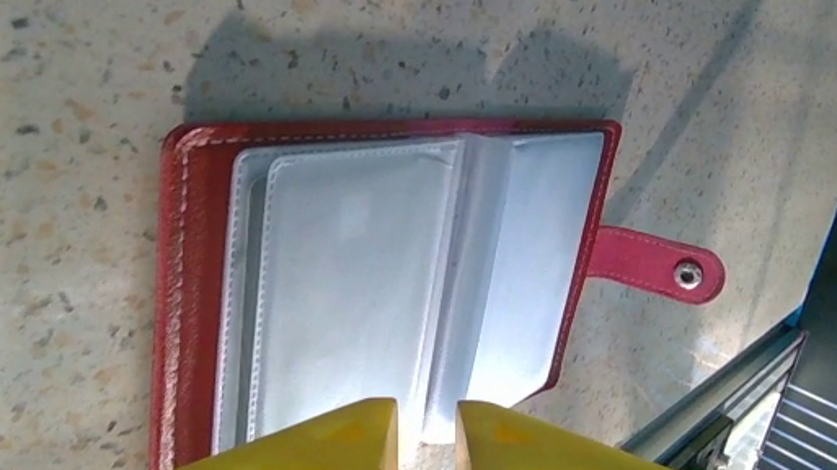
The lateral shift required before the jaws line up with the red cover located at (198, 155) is 0.04 m to the left.
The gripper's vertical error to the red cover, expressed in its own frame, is 0.03 m up.
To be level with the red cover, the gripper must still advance 0.03 m.
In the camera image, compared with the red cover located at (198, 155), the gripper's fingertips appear lower.
